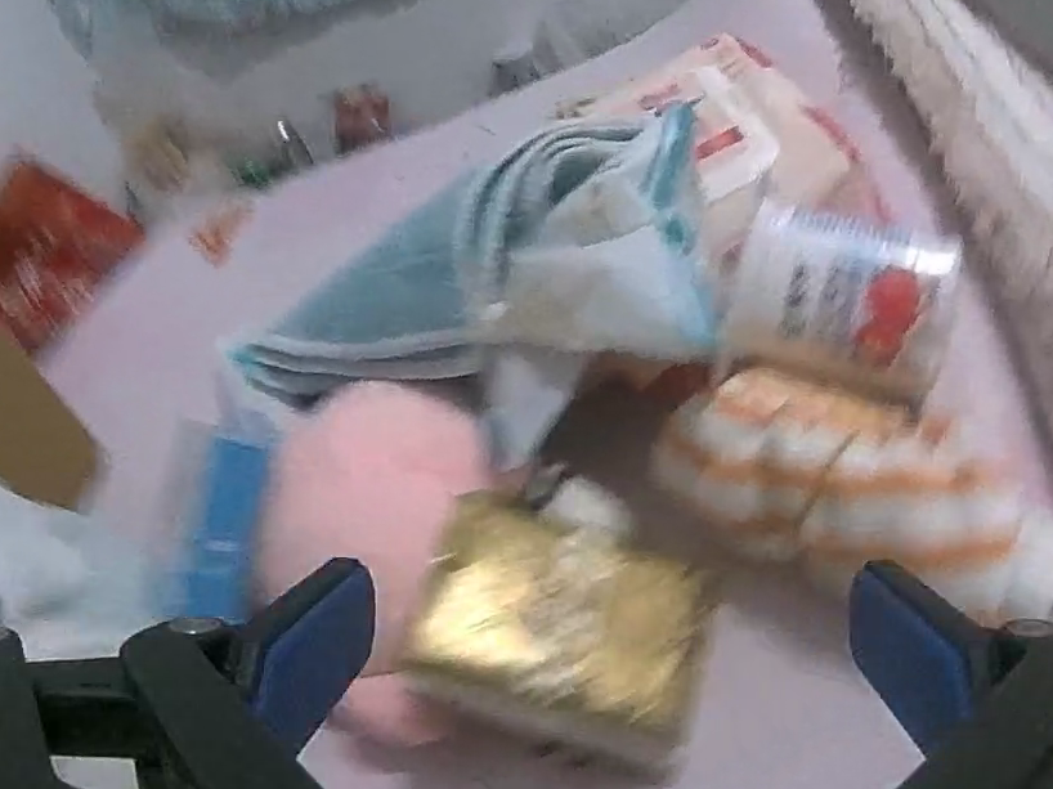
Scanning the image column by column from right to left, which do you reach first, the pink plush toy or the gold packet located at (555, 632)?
The gold packet
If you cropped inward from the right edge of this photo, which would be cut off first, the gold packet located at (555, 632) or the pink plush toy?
The gold packet
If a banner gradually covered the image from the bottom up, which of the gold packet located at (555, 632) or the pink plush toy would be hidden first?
The gold packet
